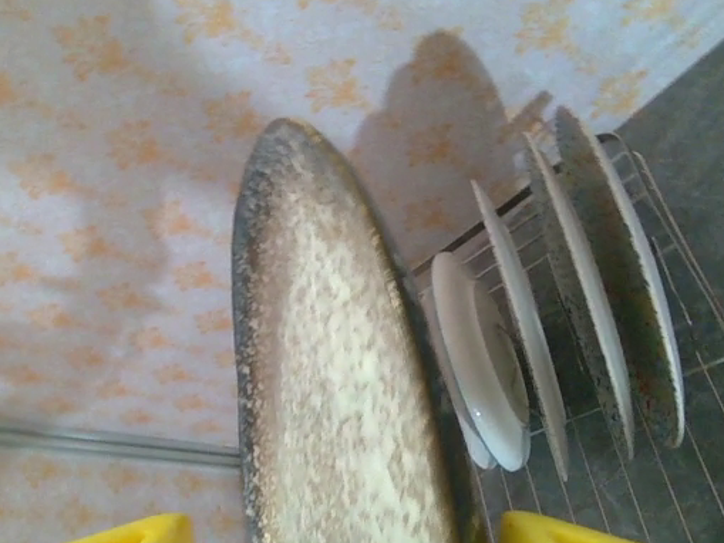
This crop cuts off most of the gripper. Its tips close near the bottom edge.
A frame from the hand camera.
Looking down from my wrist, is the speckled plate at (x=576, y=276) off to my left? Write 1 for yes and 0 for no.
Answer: 0
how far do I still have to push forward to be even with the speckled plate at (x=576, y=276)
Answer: approx. 23.5 centimeters
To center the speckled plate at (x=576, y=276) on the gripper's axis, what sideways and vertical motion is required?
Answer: right 13.5 centimeters, then down 4.1 centimeters
